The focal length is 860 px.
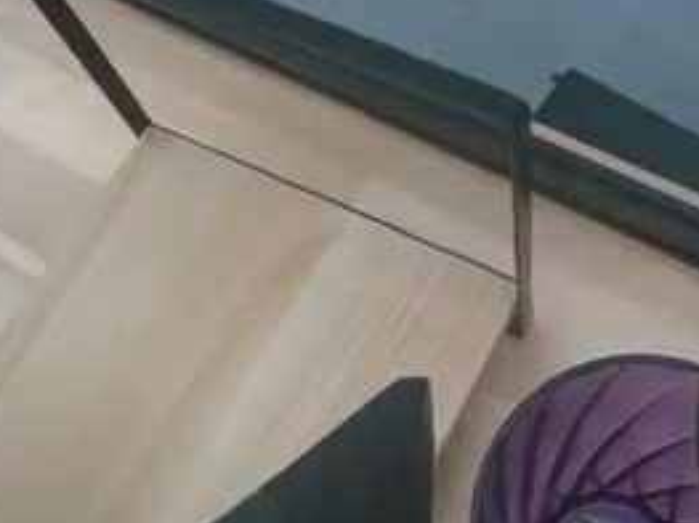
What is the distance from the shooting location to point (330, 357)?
36.5 centimetres

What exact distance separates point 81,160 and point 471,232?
21.2 centimetres

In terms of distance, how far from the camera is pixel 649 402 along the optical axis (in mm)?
239

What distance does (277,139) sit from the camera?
0.472m

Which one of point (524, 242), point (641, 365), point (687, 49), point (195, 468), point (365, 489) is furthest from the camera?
point (687, 49)

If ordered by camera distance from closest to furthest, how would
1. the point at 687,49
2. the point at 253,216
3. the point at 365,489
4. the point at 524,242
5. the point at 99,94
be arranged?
the point at 365,489 → the point at 524,242 → the point at 253,216 → the point at 99,94 → the point at 687,49

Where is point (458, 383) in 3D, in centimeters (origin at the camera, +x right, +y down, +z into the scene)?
(4.5, 5.0, 35.0)

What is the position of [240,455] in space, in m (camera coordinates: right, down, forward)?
(-0.042, 0.078, 0.356)

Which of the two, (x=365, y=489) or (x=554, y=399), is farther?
(x=554, y=399)

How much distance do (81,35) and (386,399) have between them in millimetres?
309

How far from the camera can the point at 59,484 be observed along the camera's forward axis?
1.201 feet

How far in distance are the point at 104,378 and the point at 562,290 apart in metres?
0.207

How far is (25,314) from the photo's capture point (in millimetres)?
403

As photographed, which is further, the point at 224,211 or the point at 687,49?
the point at 687,49

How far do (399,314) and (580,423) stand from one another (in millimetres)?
135

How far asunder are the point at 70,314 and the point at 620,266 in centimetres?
25.0

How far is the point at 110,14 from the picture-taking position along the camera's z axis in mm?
529

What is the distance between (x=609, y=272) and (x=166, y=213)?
0.208 m

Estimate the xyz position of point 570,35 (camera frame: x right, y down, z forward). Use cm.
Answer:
(38.0, -38.8, 145.4)

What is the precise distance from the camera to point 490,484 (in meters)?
0.226

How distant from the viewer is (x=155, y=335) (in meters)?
0.386

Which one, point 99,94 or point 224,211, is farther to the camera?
point 99,94

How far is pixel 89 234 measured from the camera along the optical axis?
1.357ft
